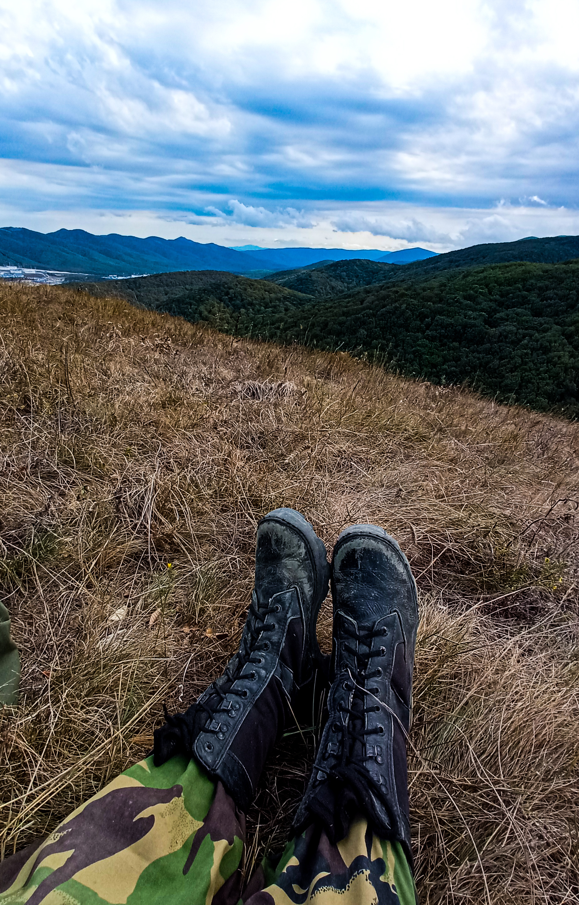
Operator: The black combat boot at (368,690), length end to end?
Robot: roughly 13.0 inches
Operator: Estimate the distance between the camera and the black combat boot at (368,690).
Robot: roughly 22.1 inches
